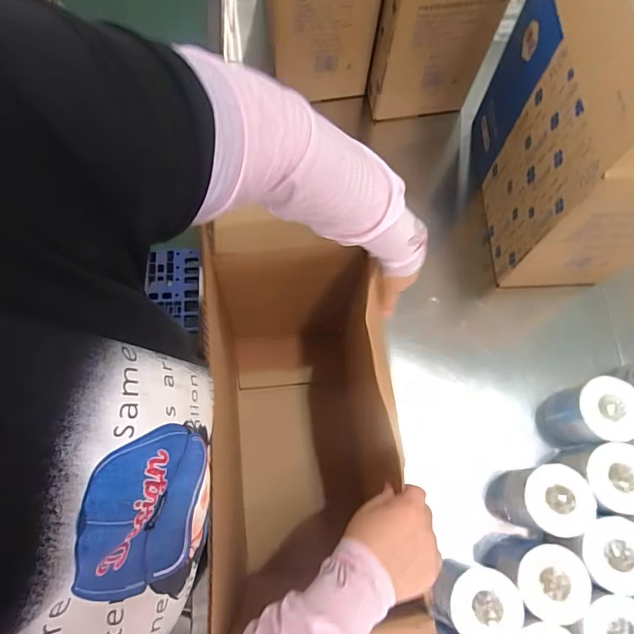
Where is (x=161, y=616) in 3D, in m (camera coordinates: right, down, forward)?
(-0.090, 0.174, 0.231)

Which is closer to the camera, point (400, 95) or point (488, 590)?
point (488, 590)

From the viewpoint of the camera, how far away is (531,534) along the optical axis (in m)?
0.692

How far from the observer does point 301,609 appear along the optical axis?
0.329 m

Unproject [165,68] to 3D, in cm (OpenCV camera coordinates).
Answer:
(-7.9, -12.7, 22.9)

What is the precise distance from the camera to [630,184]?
58.9 cm

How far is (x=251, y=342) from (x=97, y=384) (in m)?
0.594

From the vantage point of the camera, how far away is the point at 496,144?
92.4 centimetres

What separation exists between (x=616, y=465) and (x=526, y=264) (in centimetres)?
35.5

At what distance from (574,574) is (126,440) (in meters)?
0.663

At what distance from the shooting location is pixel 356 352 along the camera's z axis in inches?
29.71

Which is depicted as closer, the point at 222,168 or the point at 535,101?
the point at 222,168

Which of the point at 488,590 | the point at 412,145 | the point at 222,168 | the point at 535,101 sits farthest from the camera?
the point at 412,145

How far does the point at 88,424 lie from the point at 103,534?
5.2 cm

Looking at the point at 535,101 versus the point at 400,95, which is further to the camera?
the point at 400,95

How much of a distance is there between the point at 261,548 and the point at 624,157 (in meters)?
0.731

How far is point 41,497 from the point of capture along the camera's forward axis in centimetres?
17.9

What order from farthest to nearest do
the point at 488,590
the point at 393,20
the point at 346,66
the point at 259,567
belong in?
1. the point at 346,66
2. the point at 393,20
3. the point at 259,567
4. the point at 488,590

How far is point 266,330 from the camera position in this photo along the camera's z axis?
78.0cm

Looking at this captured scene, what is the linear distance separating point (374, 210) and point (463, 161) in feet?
2.407

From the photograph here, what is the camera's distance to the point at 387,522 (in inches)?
14.93

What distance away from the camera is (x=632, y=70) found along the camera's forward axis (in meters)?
0.559

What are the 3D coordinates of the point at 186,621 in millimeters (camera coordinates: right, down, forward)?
(-160, 373, 490)
